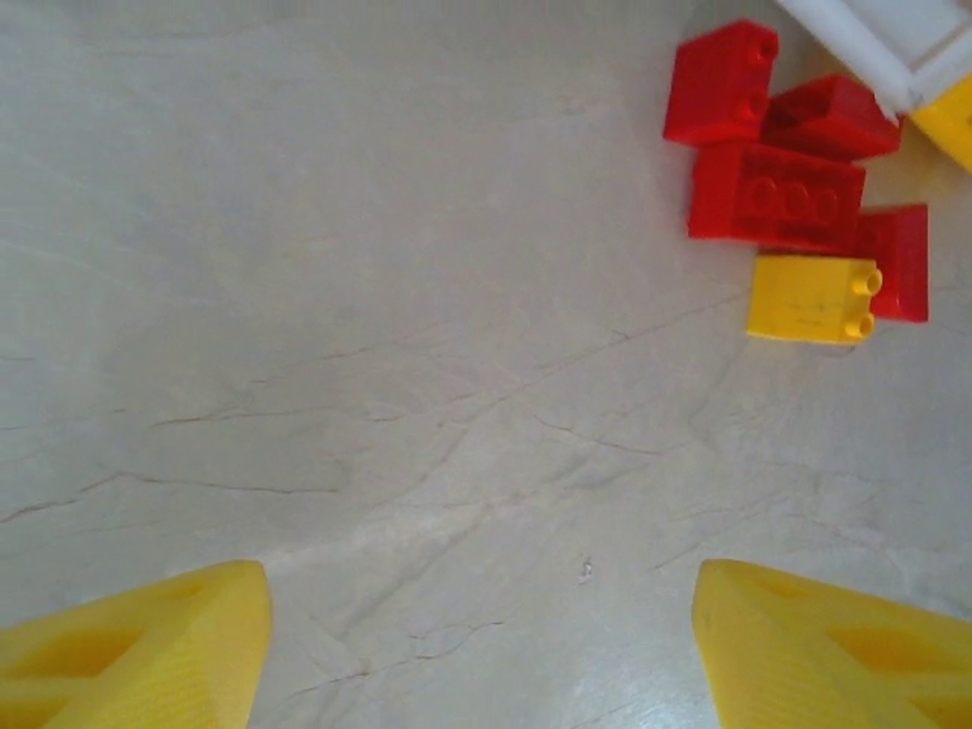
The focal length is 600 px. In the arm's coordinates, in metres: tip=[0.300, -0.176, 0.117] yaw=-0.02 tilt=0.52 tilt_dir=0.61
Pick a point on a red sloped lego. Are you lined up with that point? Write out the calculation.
Red sloped lego: at (723, 69)
Spot straight below the gripper: (342, 436)
Error right in the image ≈ 0.117 m
Error up in the image ≈ 0.111 m
Image right, in the arm's axes = (cos(yaw), sin(yaw)) = (cos(-0.02), sin(-0.02)) = (1.000, -0.020)
Image up, in the arm's axes = (-sin(yaw), cos(yaw)) = (0.020, 1.000)
Move = error right × image right + error up × image up = 0.117 × (1.000, -0.020) + 0.111 × (0.020, 1.000) = (0.119, 0.109) m
Target = tip + move = (0.300, -0.176) + (0.119, 0.109) = (0.419, -0.067) m
Length of the move = √(0.119² + 0.109²) = 0.161 m
Lined up (within 0.02 m)? 0.161 ≥ 0.02, so no
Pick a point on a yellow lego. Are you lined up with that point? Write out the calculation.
Yellow lego: at (808, 299)
Spot straight below the gripper: (342, 436)
Error right in the image ≈ 0.170 m
Error up in the image ≈ 0.038 m
Image right, in the arm's axes = (cos(yaw), sin(yaw)) = (cos(-0.02), sin(-0.02)) = (1.000, -0.020)
Image up, in the arm's axes = (-sin(yaw), cos(yaw)) = (0.020, 1.000)
Move = error right × image right + error up × image up = 0.170 × (1.000, -0.020) + 0.038 × (0.020, 1.000) = (0.171, 0.035) m
Target = tip + move = (0.300, -0.176) + (0.171, 0.035) = (0.471, -0.141) m
Length of the move = √(0.171² + 0.035²) = 0.175 m
Lined up (within 0.02 m)? 0.175 ≥ 0.02, so no
